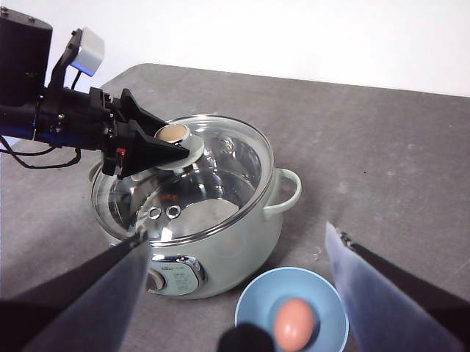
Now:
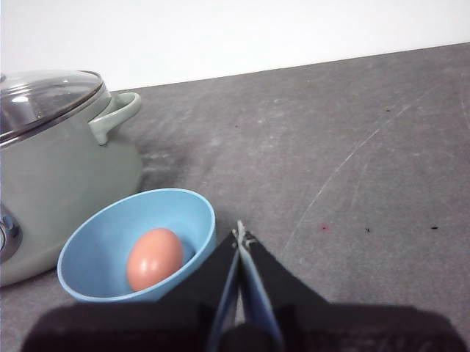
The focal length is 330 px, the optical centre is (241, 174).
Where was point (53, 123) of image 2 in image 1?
[245, 214]
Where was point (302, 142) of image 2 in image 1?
[428, 221]
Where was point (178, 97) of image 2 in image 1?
[310, 106]
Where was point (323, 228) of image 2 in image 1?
hidden
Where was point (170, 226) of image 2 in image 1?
[306, 294]
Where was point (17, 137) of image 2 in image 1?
[221, 228]
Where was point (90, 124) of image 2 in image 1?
[264, 209]
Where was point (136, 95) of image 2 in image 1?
[299, 181]
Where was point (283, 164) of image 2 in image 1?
[406, 244]
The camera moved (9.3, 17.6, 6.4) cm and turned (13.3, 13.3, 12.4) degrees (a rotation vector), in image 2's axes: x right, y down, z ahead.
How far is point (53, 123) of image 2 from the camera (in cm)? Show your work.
Match in image 1: (245, 214)
Lens distortion: small
With the camera's turn undone = (245, 214) rotated by (-13.3, -13.3, -12.4) degrees = (184, 304)
Parallax in y = 304 − 123 = 181 px
Pixels from centre = 304 − 174 = 130 px
Depth = (focal length × move down − pixels from centre × move ahead) / parallax = (330 × 17.6 − 130 × 6.4) / 181 = (5808 − 832) / 181 = 4976 / 181 = 27.5 cm
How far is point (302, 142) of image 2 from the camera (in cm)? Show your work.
Match in image 1: (428, 221)
Lens distortion: small
With the camera's turn undone = (428, 221) rotated by (-13.3, -13.3, -12.4) degrees = (356, 262)
Parallax in y = 262 − 142 = 120 px
Pixels from centre = 262 − 174 = 88 px
Depth = (focal length × move down − pixels from centre × move ahead) / parallax = (330 × 17.6 − 88 × 6.4) / 120 = (5808 − 563.2) / 120 = 5244.8 / 120 = 43.7 cm
